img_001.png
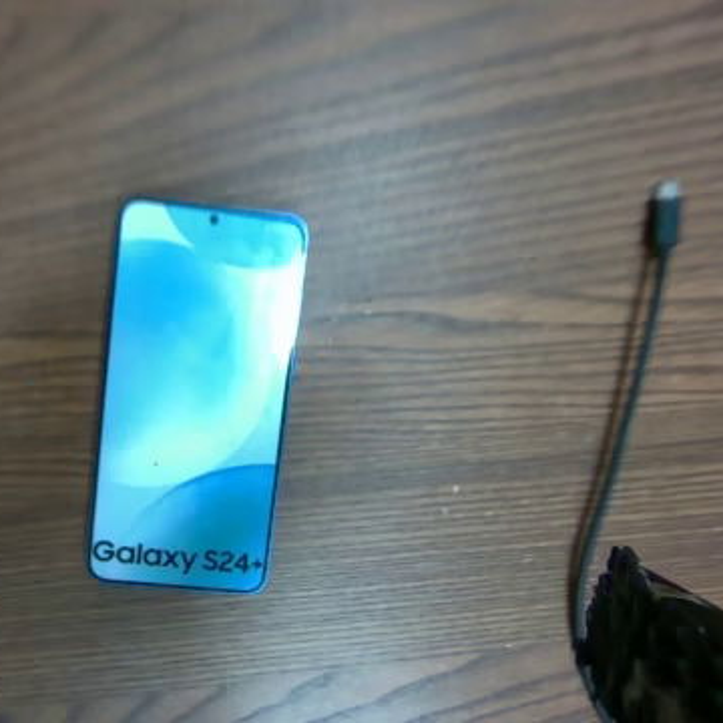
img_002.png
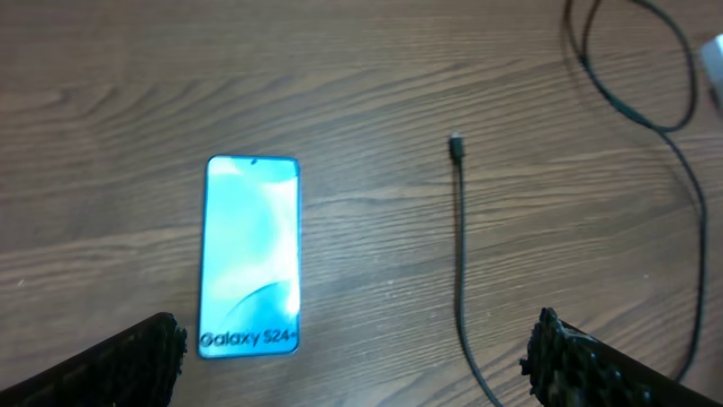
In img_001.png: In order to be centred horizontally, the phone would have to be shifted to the right.
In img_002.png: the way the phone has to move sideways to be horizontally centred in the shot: right.
